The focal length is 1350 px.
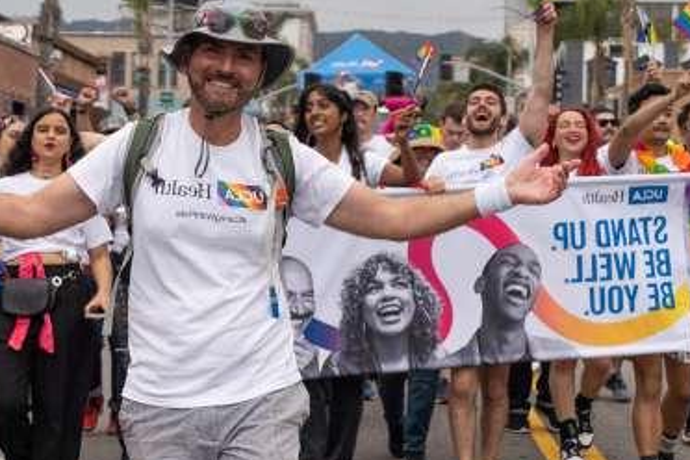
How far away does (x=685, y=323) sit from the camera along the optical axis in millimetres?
7030

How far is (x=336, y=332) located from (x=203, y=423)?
331 centimetres

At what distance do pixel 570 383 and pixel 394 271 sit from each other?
4.07ft

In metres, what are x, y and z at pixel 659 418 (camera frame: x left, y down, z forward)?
(-1.54, 0.92, 6.63)

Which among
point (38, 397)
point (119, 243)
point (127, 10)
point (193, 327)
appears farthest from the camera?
point (127, 10)

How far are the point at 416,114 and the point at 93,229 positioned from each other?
203 cm

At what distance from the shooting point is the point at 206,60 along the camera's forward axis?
12.4ft

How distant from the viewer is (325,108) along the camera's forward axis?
22.0 feet

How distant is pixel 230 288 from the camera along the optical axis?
3.70 meters

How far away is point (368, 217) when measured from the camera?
3.96 meters

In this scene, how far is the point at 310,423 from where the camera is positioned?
6.44 m

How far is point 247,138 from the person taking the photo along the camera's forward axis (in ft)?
12.8

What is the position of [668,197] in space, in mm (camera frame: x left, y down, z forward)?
(-1722, -173, 7171)

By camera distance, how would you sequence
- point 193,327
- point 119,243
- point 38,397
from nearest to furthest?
point 193,327 → point 38,397 → point 119,243

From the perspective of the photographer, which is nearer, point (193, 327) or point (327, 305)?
point (193, 327)

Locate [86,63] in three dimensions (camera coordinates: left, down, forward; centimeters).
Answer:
(1277, -819, 6630)

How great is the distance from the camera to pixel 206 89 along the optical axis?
148 inches

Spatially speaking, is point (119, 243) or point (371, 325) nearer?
point (371, 325)

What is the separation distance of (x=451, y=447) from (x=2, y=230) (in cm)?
476

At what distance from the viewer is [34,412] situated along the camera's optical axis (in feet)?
21.0

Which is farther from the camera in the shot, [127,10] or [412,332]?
[127,10]

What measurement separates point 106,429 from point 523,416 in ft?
8.90

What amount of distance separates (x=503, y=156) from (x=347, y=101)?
0.86 metres
